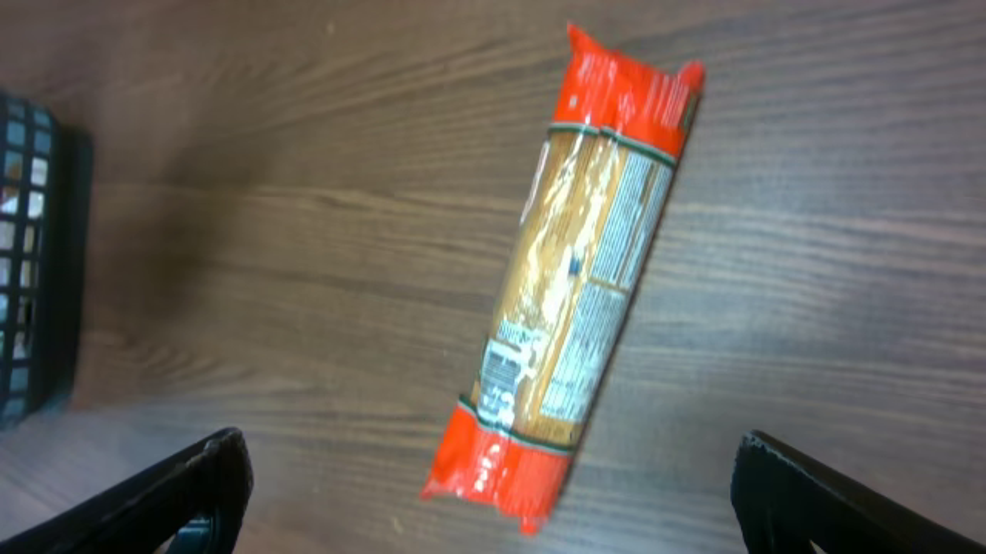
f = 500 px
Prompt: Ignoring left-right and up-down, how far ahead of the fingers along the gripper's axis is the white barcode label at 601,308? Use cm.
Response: 18.4 centimeters.

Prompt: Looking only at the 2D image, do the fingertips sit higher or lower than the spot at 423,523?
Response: Higher.

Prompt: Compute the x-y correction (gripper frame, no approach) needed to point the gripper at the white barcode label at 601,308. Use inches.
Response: 2.5 inches to the right; 2.6 inches down.

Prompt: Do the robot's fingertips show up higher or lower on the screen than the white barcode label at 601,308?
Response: Lower.

